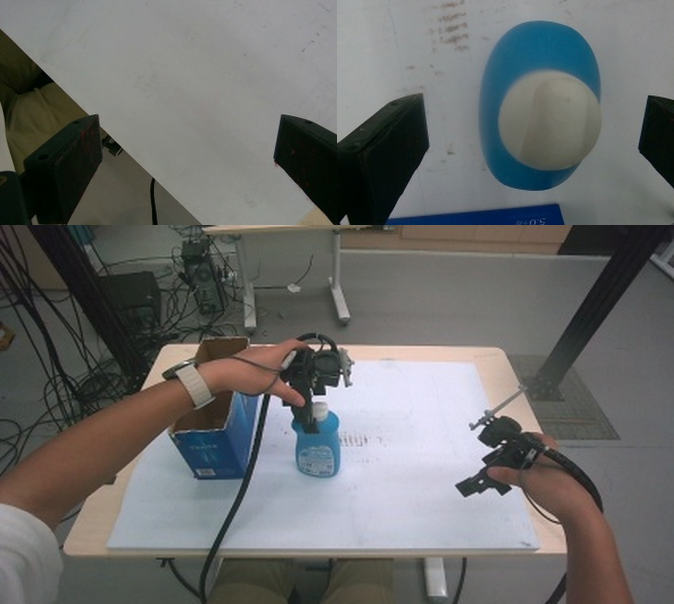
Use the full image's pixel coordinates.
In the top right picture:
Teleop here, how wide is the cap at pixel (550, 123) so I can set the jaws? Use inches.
Roughly 1.2 inches.
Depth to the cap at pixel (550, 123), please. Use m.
0.069 metres.
